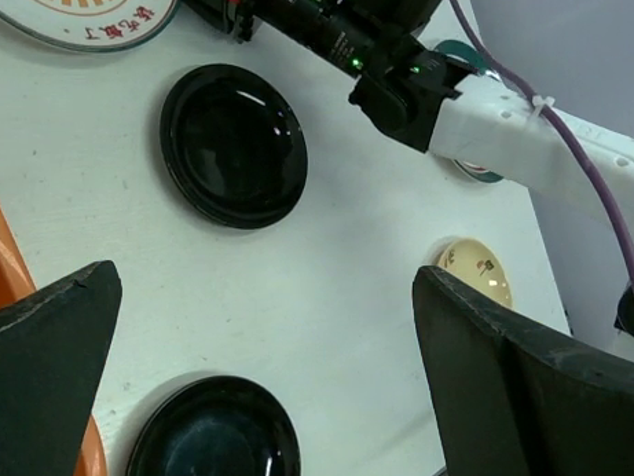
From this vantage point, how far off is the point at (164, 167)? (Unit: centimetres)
43.7 cm.

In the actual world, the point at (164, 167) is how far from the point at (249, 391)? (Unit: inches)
7.7 in.

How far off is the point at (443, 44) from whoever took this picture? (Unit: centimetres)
72.3 cm.

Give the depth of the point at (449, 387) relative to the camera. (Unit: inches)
4.7 in.

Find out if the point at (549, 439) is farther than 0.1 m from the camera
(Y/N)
N.

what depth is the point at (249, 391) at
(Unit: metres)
0.434 m.

